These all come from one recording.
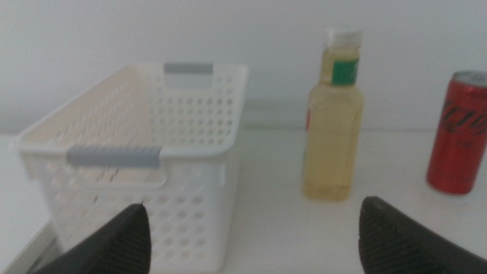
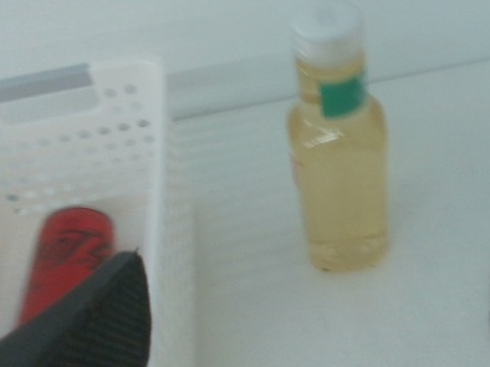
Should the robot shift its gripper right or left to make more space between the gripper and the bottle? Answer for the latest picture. Left
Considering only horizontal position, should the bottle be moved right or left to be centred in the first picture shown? Left
